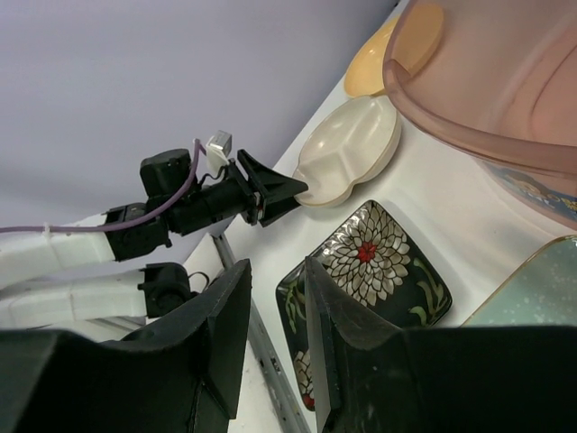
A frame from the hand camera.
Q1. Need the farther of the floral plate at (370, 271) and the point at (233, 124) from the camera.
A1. The point at (233, 124) lies farther out.

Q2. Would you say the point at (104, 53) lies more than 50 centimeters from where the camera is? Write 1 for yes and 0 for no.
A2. 1

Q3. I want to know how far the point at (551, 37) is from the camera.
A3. 40.3 centimeters.

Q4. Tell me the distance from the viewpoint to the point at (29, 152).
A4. Somewhere near 66.2 centimeters.

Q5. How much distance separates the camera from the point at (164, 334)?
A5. Approximately 7.4 centimeters.

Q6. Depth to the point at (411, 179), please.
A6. 45.8 centimeters from the camera.

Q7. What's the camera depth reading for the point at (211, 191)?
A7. Close to 49.7 centimeters.

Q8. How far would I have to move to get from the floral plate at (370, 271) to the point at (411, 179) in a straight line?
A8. Looks like 13.4 centimeters.

